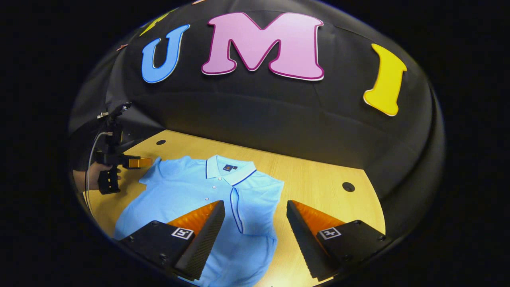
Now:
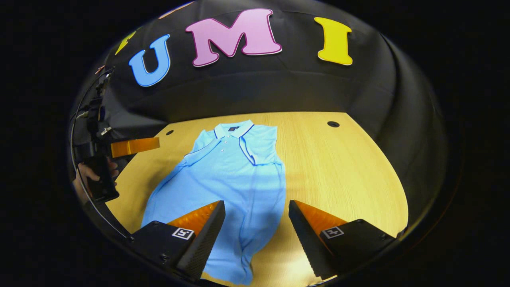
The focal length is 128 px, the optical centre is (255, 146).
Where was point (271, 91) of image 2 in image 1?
[290, 130]
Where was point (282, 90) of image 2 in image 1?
[304, 132]
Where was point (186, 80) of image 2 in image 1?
[190, 88]
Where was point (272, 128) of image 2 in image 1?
[278, 183]
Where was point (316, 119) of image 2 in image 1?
[331, 177]
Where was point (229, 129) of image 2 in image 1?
[225, 167]
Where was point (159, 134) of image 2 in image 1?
[151, 138]
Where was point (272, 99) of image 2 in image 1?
[288, 140]
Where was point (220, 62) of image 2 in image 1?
[235, 75]
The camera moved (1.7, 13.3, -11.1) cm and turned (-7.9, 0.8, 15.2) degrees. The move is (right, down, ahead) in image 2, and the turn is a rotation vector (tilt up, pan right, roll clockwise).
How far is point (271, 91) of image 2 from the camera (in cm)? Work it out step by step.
Same point in image 1: (290, 130)
Lens distortion: too large to triangulate
Estimated depth ≈ 52.6 cm
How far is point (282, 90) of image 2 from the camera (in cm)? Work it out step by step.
Same point in image 1: (304, 132)
Lens distortion: too large to triangulate
Estimated depth ≈ 51.7 cm
